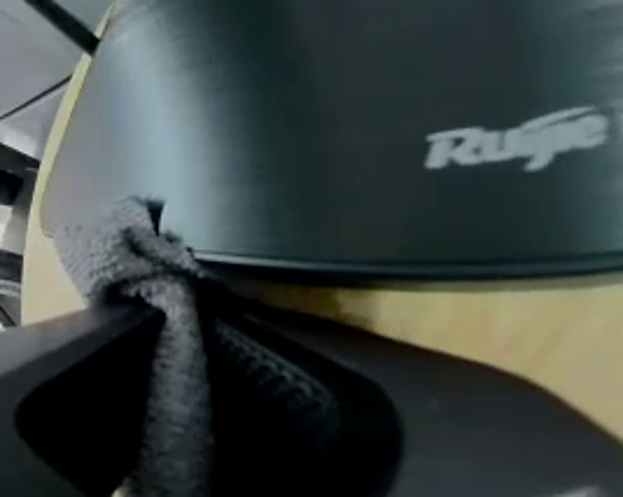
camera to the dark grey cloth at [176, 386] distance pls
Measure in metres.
0.102 metres

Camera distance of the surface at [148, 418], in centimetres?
9.8 centimetres

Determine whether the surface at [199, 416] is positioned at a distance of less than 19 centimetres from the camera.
yep

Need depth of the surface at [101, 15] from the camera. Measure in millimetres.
303 millimetres

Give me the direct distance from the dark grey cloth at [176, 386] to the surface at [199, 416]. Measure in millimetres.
11 millimetres

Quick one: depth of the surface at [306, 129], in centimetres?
8.2 centimetres

